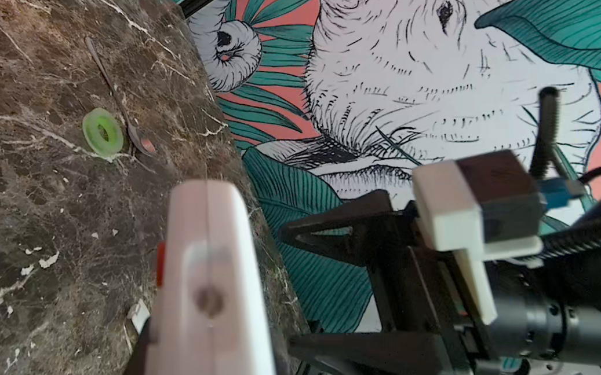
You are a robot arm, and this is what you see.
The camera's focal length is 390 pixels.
> What is the depth value of the spot at pixel (77, 33)?
A. 23.2 cm
B. 40.7 cm
B.
> Give me the depth of the spot at pixel (101, 66).
A. 9.3 cm
B. 43.1 cm
C. 4.3 cm
D. 20.0 cm
B.
> How far away does the spot at pixel (535, 186) sit from the point where this was shot?
A. 75.1 cm
B. 48.7 cm
C. 31.5 cm
D. 20.4 cm
D.
> What's the range from the camera to the spot at pixel (203, 346)?
A. 9.4 cm
B. 3.7 cm
C. 15.0 cm
D. 5.9 cm
D.
